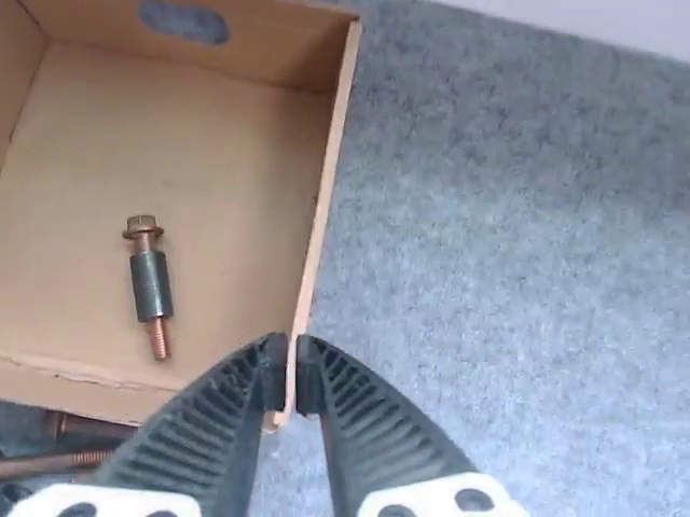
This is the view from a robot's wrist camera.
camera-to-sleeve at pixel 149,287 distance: 250 millimetres.
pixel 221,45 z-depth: 266 millimetres.
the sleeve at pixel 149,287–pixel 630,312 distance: 265 millimetres.
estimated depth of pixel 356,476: 83 millimetres.
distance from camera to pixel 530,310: 277 millimetres.
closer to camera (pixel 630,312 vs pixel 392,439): Pixel 392,439.
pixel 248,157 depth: 282 millimetres.
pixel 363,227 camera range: 281 millimetres.
